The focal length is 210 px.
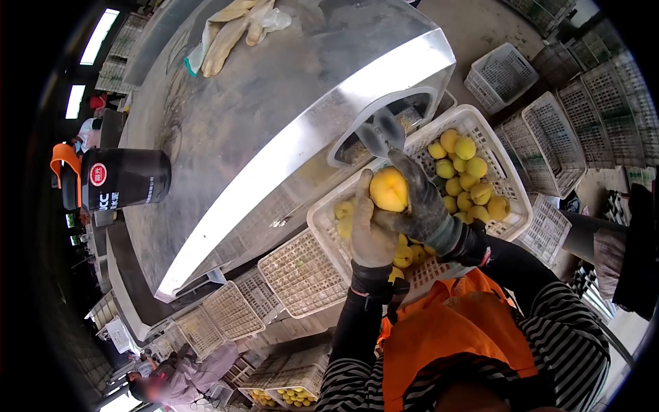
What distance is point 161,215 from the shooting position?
0.33 metres

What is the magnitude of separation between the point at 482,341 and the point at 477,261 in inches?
5.84

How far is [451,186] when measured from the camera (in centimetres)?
61.9

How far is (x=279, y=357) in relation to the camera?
65.20 inches

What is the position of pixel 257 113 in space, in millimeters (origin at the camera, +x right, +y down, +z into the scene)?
(-89, -111, 231)

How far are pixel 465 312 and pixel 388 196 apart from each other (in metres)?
0.21

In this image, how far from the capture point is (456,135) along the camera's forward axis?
535 millimetres

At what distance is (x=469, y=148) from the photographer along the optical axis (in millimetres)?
481

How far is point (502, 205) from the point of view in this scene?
1.456 ft

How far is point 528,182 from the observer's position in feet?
3.02

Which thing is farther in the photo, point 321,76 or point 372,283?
point 372,283

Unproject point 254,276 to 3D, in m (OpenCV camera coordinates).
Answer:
(-0.467, 0.424, 1.185)

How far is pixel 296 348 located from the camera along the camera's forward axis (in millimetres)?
1592

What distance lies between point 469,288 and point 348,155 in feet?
1.39

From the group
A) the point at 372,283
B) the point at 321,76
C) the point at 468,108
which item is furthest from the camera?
the point at 468,108

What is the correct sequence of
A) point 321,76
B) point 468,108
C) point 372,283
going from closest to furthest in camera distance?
1. point 321,76
2. point 372,283
3. point 468,108

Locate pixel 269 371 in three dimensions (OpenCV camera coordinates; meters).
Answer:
(-0.601, 1.506, 1.453)

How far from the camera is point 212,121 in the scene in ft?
0.85

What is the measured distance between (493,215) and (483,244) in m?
0.30

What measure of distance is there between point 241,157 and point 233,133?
0.126 ft

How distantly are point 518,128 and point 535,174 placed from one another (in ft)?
1.09
